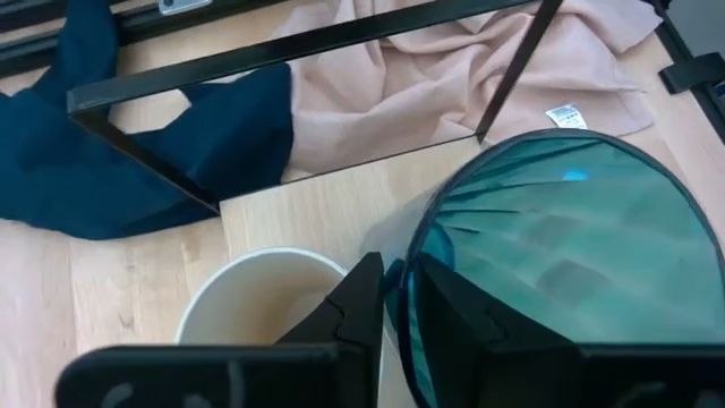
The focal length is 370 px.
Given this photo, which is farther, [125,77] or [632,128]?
[632,128]

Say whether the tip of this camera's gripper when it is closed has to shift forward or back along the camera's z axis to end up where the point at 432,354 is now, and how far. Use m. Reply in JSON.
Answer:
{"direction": "back", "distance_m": 0.023}

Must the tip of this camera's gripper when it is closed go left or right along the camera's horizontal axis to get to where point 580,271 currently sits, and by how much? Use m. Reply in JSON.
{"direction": "right", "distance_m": 0.063}

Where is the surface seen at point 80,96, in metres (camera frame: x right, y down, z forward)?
(-0.114, -0.044, 0.145)

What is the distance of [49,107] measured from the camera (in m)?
0.318

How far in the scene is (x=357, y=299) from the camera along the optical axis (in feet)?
0.243

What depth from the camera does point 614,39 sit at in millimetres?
330

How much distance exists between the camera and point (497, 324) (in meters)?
0.064

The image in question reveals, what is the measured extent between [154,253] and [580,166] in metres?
0.323

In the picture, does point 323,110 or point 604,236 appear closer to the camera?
point 604,236

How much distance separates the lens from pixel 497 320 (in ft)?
0.216

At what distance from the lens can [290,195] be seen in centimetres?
27.5

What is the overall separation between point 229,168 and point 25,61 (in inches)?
10.60

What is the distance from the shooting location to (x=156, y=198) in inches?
11.05

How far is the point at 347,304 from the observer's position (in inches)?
2.84

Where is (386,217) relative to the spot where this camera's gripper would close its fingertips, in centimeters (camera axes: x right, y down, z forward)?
(0.5, -1.2, 15.6)

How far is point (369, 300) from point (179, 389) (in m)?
0.043

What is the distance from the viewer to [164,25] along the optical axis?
1.204 feet

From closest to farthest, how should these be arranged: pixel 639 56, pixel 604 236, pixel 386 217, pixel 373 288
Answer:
pixel 373 288 → pixel 604 236 → pixel 386 217 → pixel 639 56

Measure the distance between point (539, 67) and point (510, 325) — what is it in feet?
1.081

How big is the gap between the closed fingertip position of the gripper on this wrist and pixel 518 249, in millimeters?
46

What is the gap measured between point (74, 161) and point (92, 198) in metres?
0.037

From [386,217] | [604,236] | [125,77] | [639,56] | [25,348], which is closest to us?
[604,236]

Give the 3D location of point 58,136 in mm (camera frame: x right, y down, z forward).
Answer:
(-255, -59, 301)

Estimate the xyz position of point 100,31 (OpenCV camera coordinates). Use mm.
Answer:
(-252, -167, 344)

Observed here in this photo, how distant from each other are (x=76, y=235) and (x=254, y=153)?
0.173 meters

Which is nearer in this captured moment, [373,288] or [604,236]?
[373,288]
